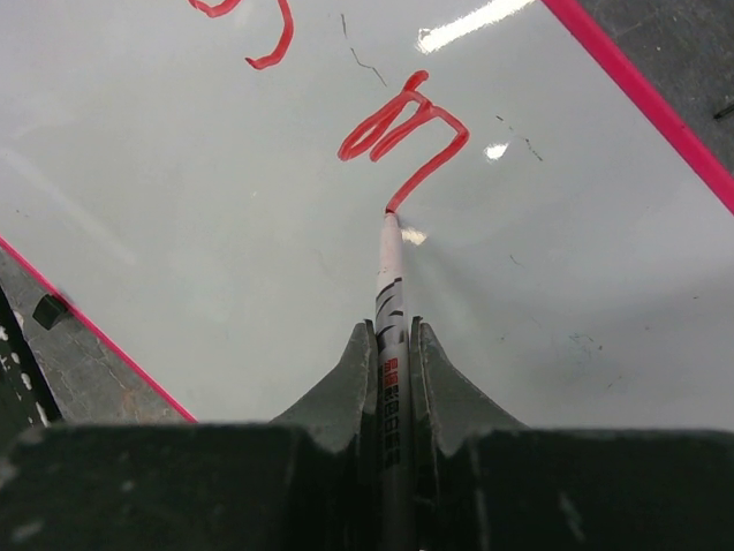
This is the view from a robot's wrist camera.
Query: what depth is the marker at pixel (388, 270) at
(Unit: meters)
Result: 0.156 metres
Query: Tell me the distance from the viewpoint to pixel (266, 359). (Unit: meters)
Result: 0.253 metres
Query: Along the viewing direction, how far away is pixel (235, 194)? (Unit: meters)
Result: 0.210 metres
